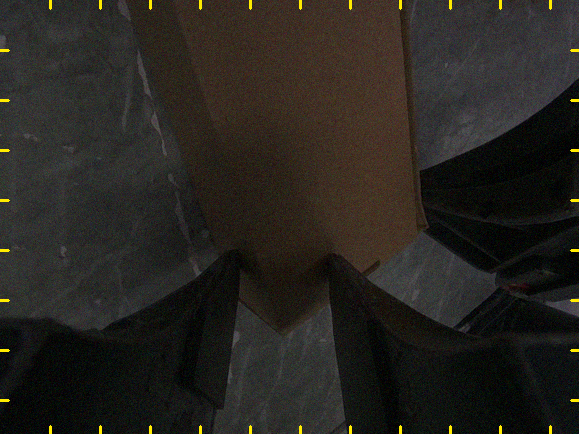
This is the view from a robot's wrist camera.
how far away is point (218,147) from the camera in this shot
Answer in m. 0.112 m.
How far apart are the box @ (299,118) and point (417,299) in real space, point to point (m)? About 0.234 m, straight-line.
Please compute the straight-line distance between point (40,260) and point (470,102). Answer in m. About 0.303 m.
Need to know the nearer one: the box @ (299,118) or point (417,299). Closer: the box @ (299,118)
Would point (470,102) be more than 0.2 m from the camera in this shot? yes
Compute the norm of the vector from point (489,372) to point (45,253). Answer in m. Somewhere around 0.149 m.
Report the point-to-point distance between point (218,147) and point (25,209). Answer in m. I'd say 0.077 m.
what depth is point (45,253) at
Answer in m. Approximately 0.133 m.
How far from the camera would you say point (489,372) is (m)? Approximately 0.038 m.
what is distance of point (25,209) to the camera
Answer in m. I'd estimate 0.127 m.
